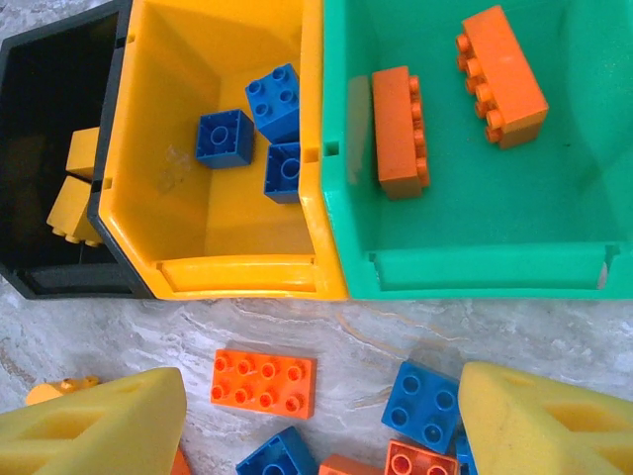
how far is the orange-red plate @ (x=264, y=380) from the blue brick @ (x=420, y=404) in real life
a. 0.088 m
b. 0.130 m

a

To grasp the orange-red plate @ (x=264, y=380), what opening width is needed?
a. 0.062 m
b. 0.031 m

b

What depth would a depth sensor at the camera report for the blue brick @ (x=420, y=404)?
a. 0.584 m
b. 0.181 m
c. 1.051 m
d. 0.325 m

b

Estimate depth: the orange-red plate @ (x=264, y=380).
a. 0.103 m
b. 0.220 m

b

